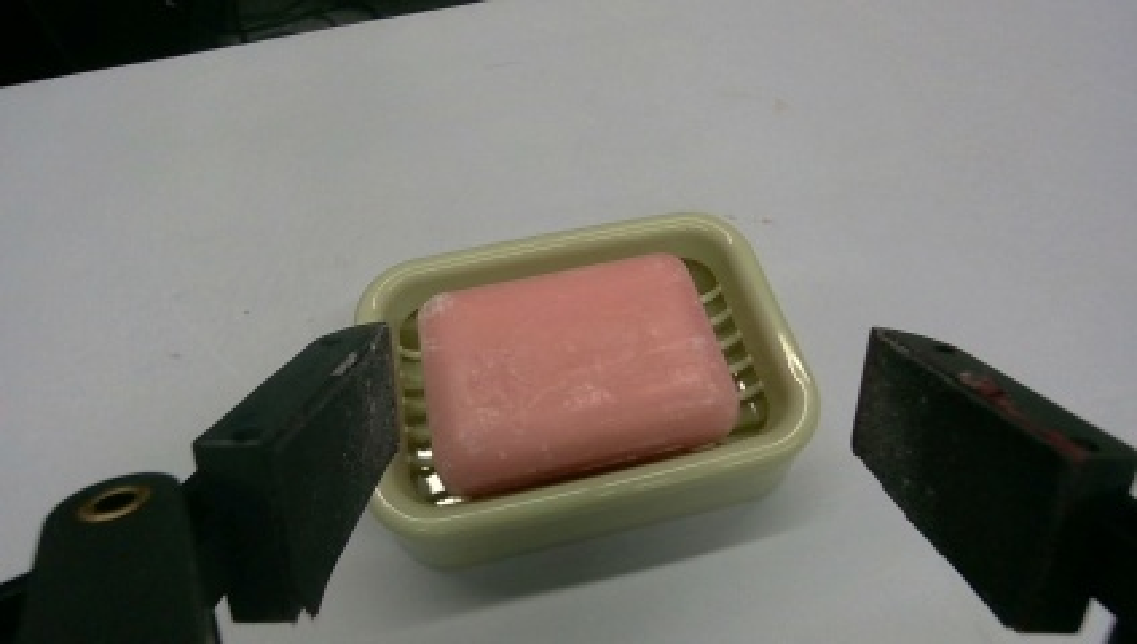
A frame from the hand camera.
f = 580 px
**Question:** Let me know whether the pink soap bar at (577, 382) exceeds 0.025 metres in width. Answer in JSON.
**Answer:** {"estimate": true}

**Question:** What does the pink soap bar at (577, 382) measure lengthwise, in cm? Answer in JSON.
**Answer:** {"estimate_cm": 7.3}

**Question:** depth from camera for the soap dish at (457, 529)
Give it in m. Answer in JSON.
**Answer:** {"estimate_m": 0.140}

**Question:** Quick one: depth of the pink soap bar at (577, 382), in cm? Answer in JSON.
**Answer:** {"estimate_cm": 14.3}

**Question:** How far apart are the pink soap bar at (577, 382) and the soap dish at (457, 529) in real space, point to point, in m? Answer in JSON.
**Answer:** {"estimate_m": 0.046}

